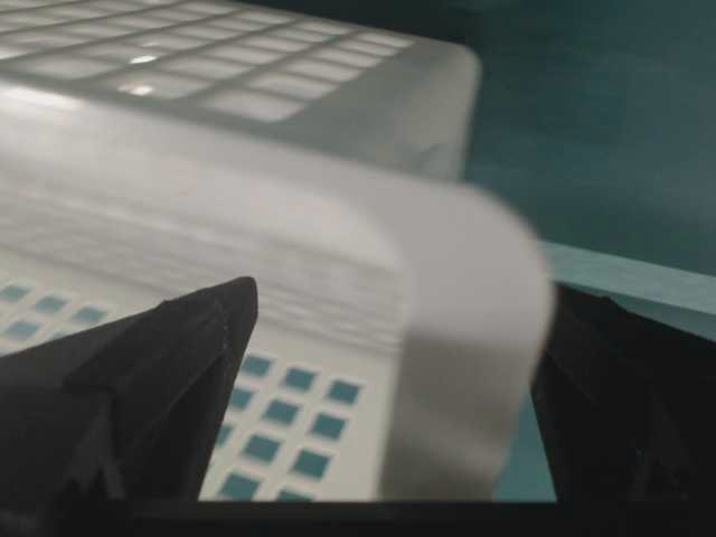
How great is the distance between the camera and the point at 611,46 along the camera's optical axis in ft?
0.57

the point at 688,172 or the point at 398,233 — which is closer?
the point at 398,233

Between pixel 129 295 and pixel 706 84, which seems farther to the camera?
pixel 129 295

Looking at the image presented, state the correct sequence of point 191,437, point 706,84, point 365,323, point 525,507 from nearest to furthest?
point 525,507
point 191,437
point 706,84
point 365,323

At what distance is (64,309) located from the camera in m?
0.25

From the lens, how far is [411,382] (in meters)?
0.09

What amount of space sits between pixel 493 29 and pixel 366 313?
93mm

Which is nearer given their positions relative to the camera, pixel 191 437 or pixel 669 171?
pixel 191 437

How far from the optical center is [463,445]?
93mm

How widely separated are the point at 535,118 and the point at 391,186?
120 mm

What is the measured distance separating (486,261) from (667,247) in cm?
13.3

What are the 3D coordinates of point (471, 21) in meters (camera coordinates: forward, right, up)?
(0.180, 0.029, 0.064)

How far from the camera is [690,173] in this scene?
0.18 metres

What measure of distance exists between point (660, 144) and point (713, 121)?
13 mm

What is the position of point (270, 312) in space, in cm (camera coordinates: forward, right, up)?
(24.1, -2.8, -1.1)

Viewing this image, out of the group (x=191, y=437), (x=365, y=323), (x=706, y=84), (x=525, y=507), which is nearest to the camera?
(x=525, y=507)

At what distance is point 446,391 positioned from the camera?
90 millimetres

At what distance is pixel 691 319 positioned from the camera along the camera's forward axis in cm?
20.2

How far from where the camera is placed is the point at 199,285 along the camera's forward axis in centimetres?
24.3

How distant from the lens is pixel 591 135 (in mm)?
185

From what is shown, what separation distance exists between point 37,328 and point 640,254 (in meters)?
0.19

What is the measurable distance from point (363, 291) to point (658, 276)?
0.09 meters

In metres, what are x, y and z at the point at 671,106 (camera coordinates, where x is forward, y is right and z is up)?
(0.176, 0.077, 0.042)
